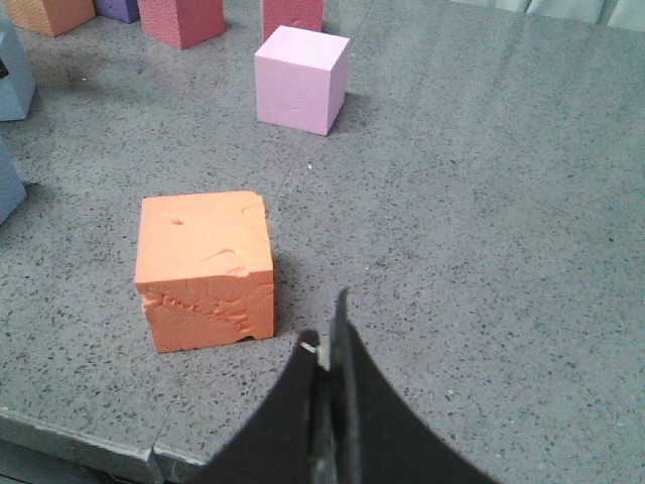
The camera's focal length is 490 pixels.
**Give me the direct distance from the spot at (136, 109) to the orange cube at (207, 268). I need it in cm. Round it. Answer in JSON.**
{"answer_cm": 26}

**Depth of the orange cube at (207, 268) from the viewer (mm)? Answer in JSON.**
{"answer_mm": 234}

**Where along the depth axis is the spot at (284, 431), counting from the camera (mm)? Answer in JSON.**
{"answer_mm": 74}

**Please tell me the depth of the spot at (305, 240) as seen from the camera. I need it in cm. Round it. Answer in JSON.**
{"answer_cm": 33}

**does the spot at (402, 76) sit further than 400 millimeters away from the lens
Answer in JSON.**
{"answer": true}

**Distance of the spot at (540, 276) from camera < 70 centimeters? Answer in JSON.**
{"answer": true}

